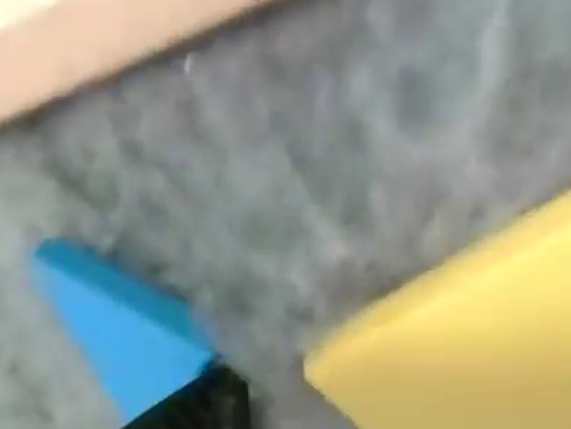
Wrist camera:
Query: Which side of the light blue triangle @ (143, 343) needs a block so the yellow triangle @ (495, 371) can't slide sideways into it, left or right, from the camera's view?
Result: Right.
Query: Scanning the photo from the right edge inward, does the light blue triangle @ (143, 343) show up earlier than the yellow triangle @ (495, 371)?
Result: No.
